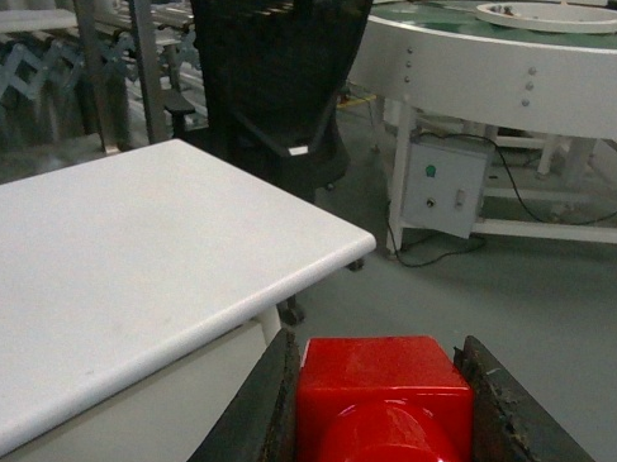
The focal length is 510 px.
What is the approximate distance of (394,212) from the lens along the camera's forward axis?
1883mm

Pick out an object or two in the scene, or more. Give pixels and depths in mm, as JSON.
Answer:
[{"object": "red block", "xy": [383, 432], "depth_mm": 74}]

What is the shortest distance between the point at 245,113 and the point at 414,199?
73.5 centimetres

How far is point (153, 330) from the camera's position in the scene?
19.35 inches

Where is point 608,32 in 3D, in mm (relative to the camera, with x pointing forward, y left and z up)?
(1853, -1110, 737)

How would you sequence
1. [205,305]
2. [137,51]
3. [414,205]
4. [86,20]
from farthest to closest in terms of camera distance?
[414,205]
[86,20]
[137,51]
[205,305]

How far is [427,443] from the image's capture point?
0.235 feet

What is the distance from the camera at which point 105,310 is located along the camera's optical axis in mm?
521

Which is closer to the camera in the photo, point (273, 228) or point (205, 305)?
point (205, 305)

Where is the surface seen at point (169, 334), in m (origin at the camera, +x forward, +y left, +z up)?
(0.487, 0.132, -0.099)

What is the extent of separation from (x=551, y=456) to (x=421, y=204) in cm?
179.6

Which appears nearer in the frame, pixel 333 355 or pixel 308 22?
pixel 333 355

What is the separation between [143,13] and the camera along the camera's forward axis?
1.153 meters

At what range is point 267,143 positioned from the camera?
1.404 meters

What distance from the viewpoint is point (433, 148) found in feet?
5.588

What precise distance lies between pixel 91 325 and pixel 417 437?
0.488m

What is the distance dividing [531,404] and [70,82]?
1.902 m

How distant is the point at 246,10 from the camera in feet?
3.939
